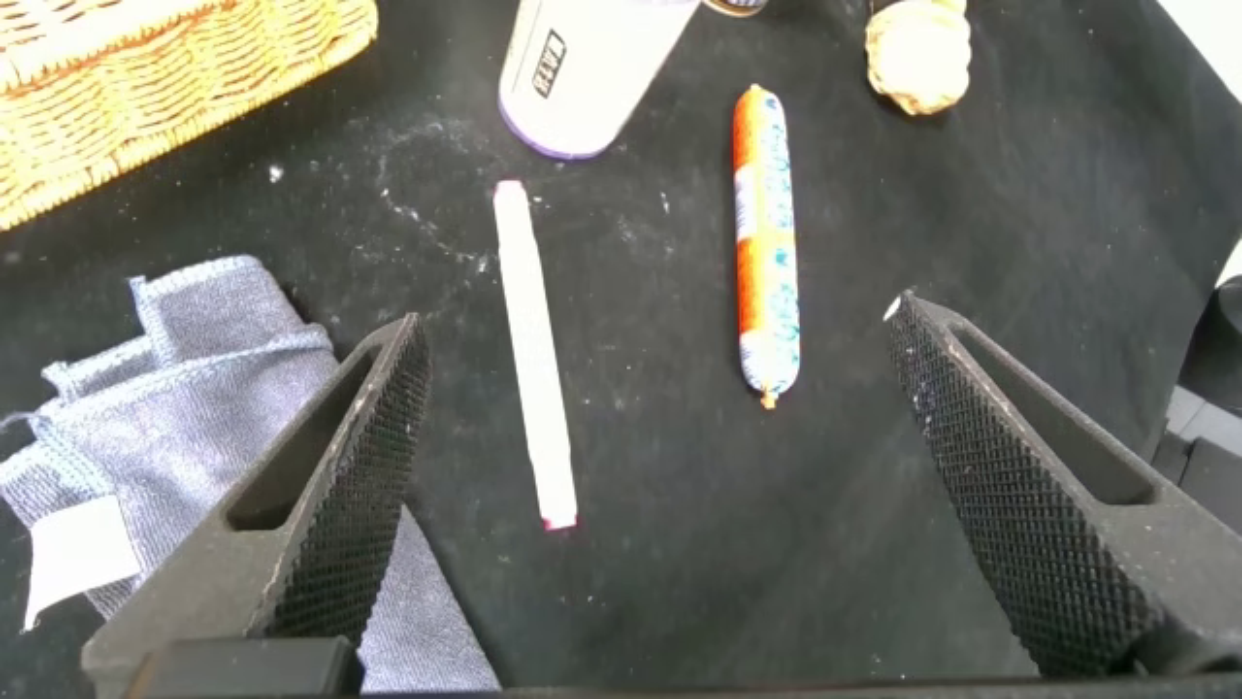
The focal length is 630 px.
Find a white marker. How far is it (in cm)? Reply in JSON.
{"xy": [519, 251], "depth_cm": 27.9}
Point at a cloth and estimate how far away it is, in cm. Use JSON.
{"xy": [169, 408], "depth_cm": 19.5}
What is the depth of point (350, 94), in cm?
27.9
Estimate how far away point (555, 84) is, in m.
0.266
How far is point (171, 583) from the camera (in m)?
0.065
